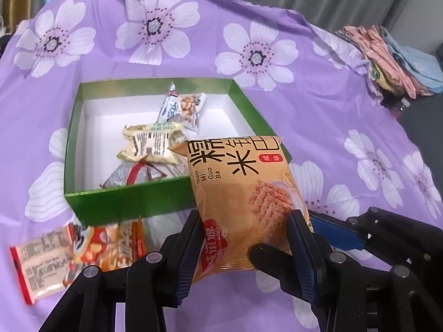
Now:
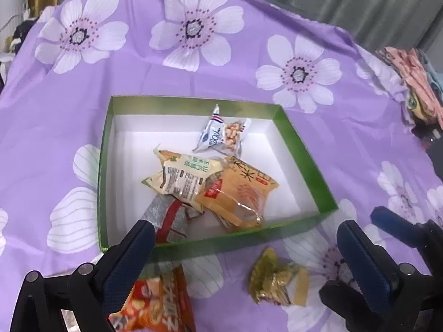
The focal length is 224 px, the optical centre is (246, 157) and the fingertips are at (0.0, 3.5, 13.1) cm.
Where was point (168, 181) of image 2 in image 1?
[140, 147]
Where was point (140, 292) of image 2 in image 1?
[98, 238]
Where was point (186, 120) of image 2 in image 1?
[148, 100]
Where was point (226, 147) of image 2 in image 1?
[183, 119]
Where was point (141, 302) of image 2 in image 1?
[99, 246]
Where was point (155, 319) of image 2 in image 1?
[112, 264]
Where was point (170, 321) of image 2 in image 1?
[124, 262]
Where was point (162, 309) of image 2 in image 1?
[117, 252]
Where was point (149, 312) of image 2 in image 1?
[108, 259]
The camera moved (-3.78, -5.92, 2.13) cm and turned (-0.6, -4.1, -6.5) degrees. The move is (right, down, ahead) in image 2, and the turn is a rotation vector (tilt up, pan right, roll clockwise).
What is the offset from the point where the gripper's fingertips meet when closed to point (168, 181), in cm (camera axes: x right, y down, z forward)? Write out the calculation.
Match in image 1: (140, 147)
Lens distortion: too large to triangulate
Depth ≈ 25.1 cm
Right of the camera ≈ -9.3 cm
Down from the camera ≈ 2.9 cm
From the fingertips = (right, down, depth) - fingertips = (-9.3, 2.9, 25.1) - (0.0, 3.5, 13.1) = (-9.3, -0.6, 12.0) cm
Between the fingers? no
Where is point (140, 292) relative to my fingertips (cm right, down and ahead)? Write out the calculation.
Match in image 1: (98, 238)
Lens distortion: too large to triangulate
Depth ≈ 14.7 cm
Right of the camera ≈ -9.0 cm
Down from the camera ≈ 11.4 cm
From the fingertips = (right, down, depth) - fingertips = (-9.0, 11.4, 14.7) - (0.0, 3.5, 13.1) = (-9.0, 7.9, 1.6) cm
Between the fingers? no
